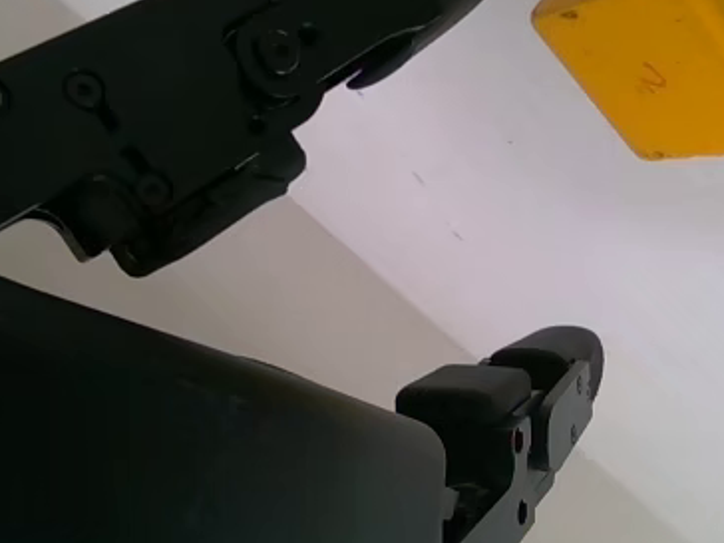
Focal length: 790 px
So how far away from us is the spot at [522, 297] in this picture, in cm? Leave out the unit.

49.3

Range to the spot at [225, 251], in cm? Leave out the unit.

64.6

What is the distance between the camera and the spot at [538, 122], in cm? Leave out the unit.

31.9

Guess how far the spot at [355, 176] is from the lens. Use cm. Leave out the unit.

51.0

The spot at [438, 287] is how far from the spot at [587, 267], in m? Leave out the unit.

0.199

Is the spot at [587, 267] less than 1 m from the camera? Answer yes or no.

Yes.

